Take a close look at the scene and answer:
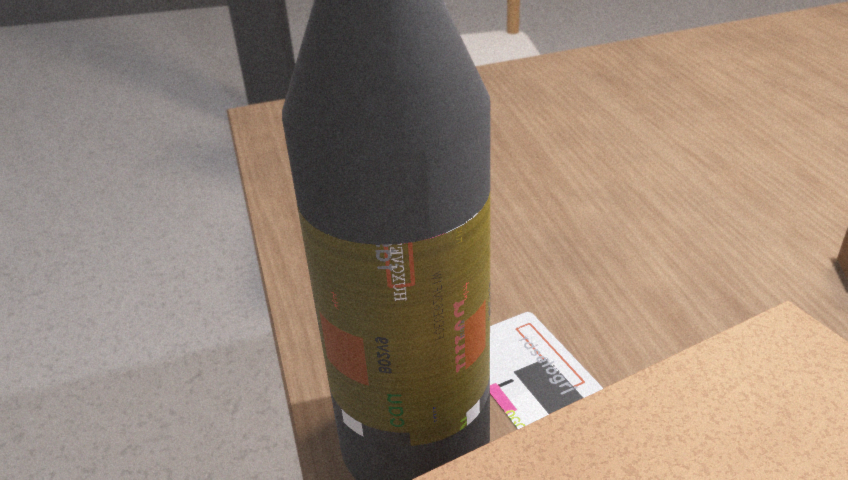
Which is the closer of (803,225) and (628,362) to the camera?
(628,362)

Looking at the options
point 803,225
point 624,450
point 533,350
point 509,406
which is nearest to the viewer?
point 624,450

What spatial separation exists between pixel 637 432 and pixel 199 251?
1699mm

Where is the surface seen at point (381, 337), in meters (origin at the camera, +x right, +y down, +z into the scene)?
(-0.017, 0.038, 0.297)

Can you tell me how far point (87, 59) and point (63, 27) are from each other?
0.43 metres

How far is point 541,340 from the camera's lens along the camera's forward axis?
0.44 meters

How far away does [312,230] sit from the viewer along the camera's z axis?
0.28 m

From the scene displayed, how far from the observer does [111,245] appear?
1.92 metres

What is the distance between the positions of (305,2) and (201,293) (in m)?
1.95

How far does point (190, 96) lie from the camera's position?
8.562 feet

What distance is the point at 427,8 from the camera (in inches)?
9.63

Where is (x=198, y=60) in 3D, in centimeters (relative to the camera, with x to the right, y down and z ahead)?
(-84.5, -67.3, 286.1)

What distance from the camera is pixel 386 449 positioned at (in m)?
0.34

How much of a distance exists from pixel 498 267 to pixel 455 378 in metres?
0.18

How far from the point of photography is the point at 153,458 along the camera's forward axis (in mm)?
1380

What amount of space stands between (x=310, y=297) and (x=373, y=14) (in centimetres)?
27.1

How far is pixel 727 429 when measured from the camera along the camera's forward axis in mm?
310

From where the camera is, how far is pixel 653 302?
0.46 m

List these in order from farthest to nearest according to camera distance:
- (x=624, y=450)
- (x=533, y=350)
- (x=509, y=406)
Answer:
(x=533, y=350) > (x=509, y=406) > (x=624, y=450)

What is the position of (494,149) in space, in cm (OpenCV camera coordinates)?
(5.7, -7.3, 61.9)

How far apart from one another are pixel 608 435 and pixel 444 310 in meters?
0.09

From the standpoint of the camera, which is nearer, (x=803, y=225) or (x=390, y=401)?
(x=390, y=401)

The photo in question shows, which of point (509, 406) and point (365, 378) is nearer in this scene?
point (365, 378)
